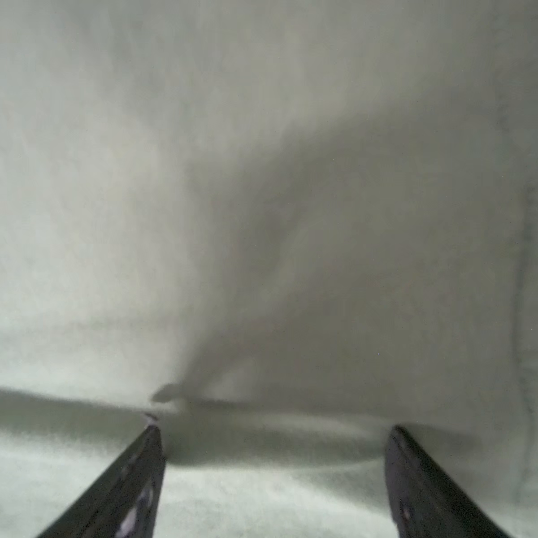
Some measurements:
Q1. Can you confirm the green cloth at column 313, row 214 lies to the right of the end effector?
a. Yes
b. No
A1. a. Yes

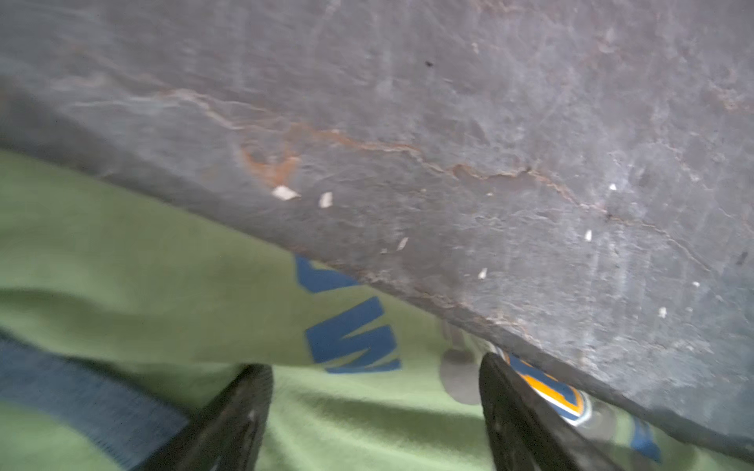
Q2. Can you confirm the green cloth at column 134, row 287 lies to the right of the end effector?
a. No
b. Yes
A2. a. No

